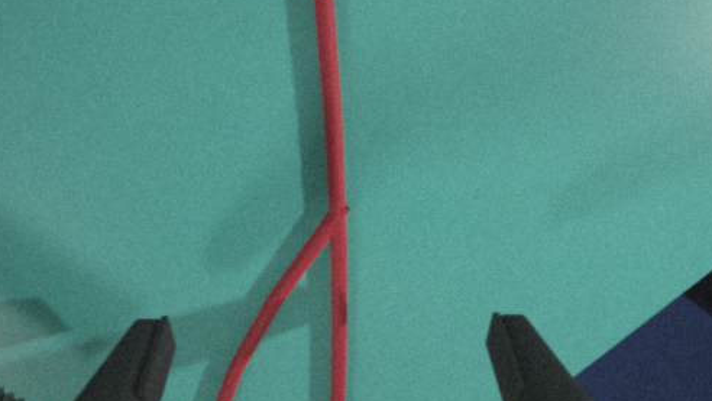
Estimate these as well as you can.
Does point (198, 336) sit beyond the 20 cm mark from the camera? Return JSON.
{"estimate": false}
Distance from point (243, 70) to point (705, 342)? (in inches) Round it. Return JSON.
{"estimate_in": 60}
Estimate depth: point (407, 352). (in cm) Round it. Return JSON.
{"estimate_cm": 15}
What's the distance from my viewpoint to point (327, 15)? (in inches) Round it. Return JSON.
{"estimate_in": 4}
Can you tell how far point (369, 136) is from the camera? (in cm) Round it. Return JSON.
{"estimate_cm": 12}
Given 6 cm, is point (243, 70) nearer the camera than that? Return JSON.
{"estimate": false}
